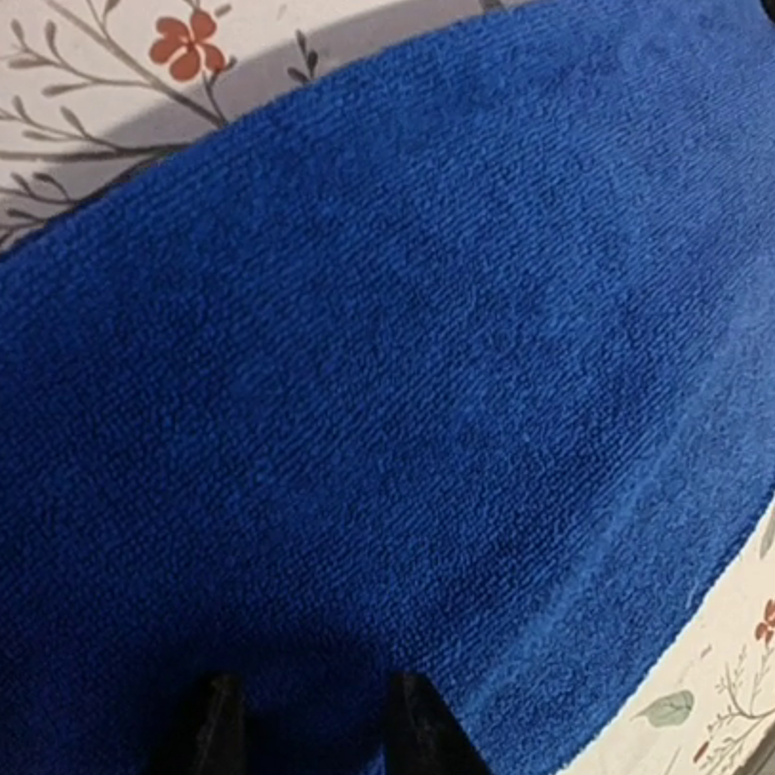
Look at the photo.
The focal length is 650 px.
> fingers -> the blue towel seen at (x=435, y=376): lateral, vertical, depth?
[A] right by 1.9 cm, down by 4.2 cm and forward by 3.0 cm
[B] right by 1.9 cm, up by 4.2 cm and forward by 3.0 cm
B
